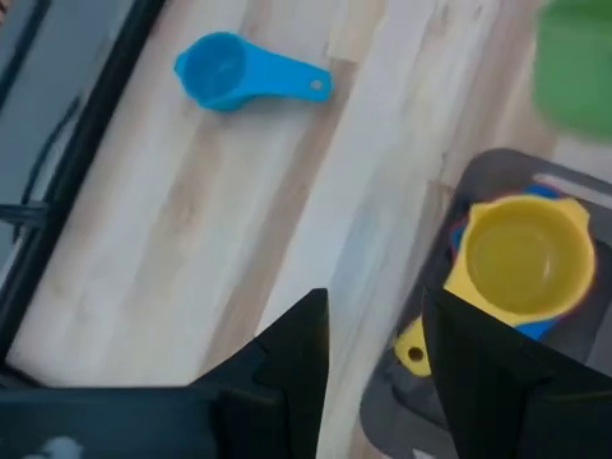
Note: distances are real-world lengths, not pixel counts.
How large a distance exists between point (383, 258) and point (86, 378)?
0.289 meters

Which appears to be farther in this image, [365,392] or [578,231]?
[365,392]

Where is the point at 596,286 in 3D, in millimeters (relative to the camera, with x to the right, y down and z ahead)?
(214, 42, 287)

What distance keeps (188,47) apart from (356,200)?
9.34 inches

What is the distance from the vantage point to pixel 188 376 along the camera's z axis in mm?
360

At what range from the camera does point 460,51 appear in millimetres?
347

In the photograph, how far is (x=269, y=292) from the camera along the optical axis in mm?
354

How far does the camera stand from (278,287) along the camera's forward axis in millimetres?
353

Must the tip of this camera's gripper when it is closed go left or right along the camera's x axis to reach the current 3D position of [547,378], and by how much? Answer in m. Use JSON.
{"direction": "right", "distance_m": 0.017}

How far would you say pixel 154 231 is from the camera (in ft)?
1.295

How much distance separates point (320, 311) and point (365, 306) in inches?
9.81

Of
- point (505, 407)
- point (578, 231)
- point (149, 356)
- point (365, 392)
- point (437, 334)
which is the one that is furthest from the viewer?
point (149, 356)

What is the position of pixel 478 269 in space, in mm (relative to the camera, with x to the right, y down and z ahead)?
(127, 29, 293)

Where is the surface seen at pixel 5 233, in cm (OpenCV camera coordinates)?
(-29.2, 0.5, 42.2)

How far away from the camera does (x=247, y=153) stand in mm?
384

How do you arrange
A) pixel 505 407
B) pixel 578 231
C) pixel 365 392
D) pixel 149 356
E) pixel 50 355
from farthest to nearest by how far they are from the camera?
pixel 50 355
pixel 149 356
pixel 365 392
pixel 578 231
pixel 505 407

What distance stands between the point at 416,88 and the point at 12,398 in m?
0.364

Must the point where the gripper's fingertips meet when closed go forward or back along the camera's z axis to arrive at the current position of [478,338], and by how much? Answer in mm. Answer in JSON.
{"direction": "back", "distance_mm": 36}

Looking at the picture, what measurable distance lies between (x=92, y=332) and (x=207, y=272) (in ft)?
0.408

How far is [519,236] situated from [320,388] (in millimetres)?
255

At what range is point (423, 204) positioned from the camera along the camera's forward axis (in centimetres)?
33.2

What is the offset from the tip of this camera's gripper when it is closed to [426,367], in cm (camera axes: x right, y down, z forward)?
(5.9, 6.9, 15.2)

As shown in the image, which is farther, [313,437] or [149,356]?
[149,356]

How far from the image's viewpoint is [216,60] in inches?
15.35

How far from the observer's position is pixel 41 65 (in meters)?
1.616

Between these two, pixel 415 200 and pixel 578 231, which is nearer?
pixel 578 231

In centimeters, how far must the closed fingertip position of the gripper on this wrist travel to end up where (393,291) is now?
22.6
